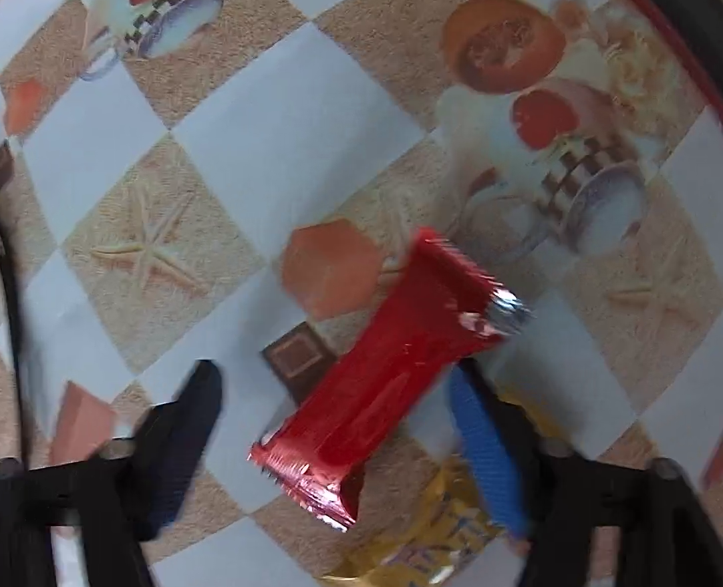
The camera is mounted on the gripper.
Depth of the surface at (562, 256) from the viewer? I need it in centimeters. 13.2
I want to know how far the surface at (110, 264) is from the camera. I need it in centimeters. 13.8
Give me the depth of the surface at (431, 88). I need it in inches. 5.2
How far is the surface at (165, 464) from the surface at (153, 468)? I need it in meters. 0.004
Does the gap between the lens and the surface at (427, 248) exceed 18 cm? nope
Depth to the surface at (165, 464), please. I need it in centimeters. 7.3
